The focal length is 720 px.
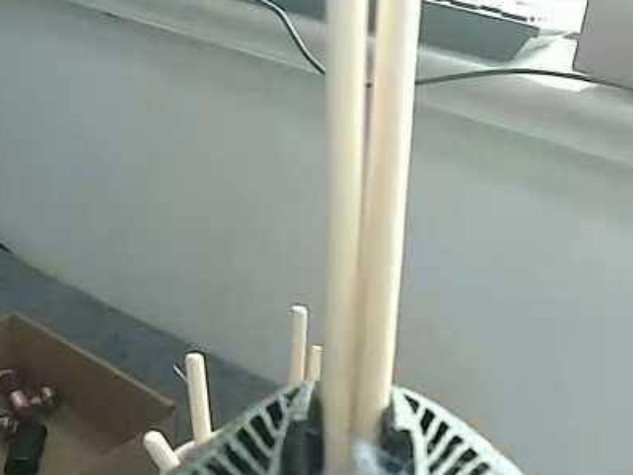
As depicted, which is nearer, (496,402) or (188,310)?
(496,402)

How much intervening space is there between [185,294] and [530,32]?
0.346 meters

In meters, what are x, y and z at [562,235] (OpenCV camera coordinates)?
(0.140, -0.002, 0.397)

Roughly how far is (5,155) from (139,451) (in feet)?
1.176

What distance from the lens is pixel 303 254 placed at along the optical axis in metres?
0.509

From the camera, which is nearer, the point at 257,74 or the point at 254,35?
the point at 254,35

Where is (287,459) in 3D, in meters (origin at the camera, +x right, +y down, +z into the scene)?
(-0.004, 0.033, 0.106)

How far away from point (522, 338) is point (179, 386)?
10.12 inches

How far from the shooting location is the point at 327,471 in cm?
11.7

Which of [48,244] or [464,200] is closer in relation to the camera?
[464,200]

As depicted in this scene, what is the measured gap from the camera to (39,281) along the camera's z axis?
2.154 ft

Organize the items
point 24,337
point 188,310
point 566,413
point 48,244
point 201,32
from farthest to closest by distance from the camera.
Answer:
point 48,244, point 188,310, point 24,337, point 201,32, point 566,413

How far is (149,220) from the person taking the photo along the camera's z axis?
0.587 m

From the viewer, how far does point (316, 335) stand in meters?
0.523

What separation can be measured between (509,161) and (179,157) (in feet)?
0.842

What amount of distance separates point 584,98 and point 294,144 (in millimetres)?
206

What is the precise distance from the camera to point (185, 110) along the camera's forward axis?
533 millimetres

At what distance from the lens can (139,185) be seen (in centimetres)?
58.2

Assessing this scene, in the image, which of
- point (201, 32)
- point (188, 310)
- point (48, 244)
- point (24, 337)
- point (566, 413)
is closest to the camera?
point (566, 413)

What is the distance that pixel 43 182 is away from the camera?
2.125 feet

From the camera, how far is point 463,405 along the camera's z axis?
46.6 cm

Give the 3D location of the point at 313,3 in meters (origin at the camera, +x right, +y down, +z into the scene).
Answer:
(-0.001, -0.131, 0.412)

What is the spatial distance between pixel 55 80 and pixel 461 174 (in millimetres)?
352
